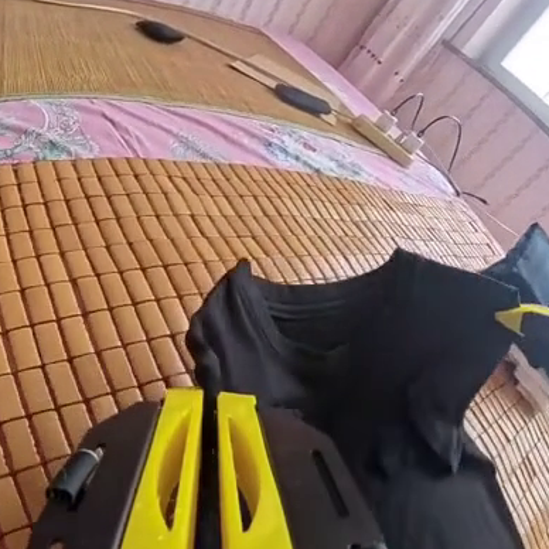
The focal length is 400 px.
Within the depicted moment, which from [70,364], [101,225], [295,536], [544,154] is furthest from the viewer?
[544,154]

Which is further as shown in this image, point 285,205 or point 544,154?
point 544,154

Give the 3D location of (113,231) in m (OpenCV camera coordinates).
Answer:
(-0.167, -0.052, 0.407)

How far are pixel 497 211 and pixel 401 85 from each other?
0.720 m

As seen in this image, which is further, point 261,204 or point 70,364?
point 261,204

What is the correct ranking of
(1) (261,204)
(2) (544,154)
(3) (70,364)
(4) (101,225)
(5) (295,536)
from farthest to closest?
(2) (544,154), (1) (261,204), (4) (101,225), (3) (70,364), (5) (295,536)

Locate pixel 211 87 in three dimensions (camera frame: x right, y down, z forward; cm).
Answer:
(-12.1, -40.8, 82.7)

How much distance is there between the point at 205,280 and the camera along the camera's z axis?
1.384 ft

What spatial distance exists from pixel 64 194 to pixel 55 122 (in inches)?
6.88

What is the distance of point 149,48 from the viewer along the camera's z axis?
2.828 ft

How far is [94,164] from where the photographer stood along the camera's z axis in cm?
47.2

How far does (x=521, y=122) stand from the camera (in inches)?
58.82

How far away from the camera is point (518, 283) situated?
2.102 feet

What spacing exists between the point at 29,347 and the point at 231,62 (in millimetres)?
971

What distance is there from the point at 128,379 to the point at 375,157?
2.942ft

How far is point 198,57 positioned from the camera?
37.15 inches

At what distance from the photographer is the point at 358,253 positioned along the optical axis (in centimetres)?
62.8

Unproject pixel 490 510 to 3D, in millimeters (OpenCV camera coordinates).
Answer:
(285, 271, 404)

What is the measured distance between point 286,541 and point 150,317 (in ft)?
1.030

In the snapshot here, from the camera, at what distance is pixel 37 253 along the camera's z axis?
344 millimetres

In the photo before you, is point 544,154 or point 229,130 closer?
point 229,130

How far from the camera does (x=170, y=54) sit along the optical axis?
886 mm

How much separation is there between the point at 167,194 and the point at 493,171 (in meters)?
1.545
